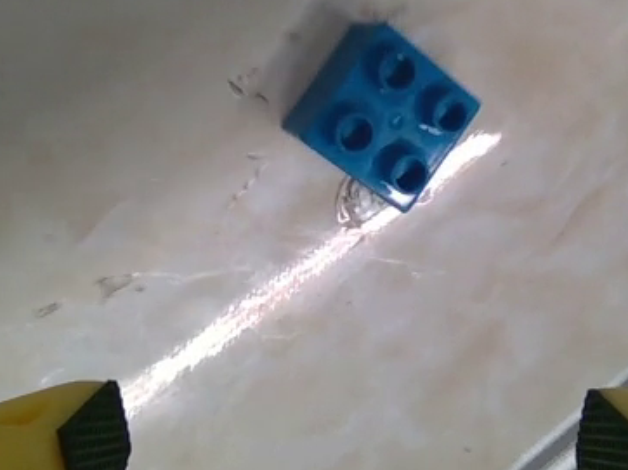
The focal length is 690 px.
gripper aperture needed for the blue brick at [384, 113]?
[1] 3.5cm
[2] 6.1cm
1

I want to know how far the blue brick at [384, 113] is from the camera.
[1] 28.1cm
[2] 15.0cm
2

